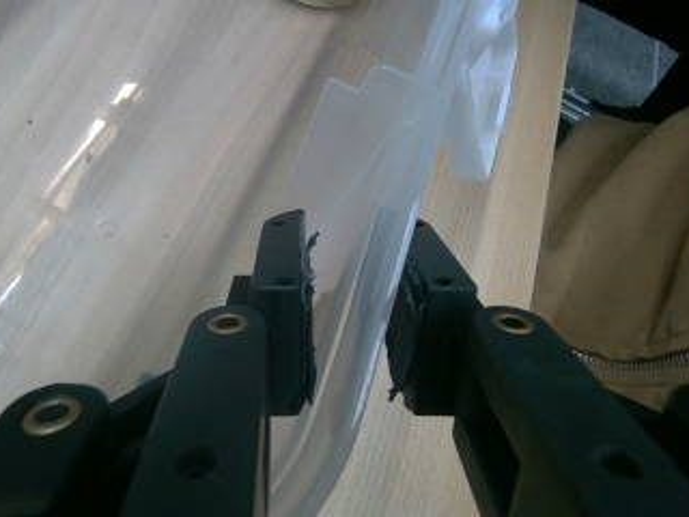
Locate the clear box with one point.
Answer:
(121,194)

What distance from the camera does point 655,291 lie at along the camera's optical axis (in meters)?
0.238

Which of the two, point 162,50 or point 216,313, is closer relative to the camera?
point 216,313

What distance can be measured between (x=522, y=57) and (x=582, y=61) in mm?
1307

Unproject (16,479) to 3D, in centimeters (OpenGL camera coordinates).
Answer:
(-3.5, -2.4, -4.7)

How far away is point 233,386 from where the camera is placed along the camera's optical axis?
6.1cm

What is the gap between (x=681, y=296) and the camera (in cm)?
21.7

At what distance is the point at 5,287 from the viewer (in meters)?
0.146

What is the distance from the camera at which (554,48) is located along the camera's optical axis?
27.9 centimetres

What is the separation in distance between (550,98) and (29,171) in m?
0.254

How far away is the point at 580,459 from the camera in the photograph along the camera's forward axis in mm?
52

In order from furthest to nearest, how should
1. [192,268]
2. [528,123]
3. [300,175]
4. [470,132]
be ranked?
[528,123] → [300,175] → [192,268] → [470,132]

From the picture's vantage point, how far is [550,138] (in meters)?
0.252

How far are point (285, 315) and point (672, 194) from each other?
0.270 m

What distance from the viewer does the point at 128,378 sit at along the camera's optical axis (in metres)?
0.148

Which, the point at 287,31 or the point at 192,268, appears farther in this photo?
the point at 287,31

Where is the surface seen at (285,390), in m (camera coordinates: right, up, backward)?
(-0.011, -0.023, -0.082)

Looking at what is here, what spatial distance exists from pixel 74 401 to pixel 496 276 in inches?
7.20
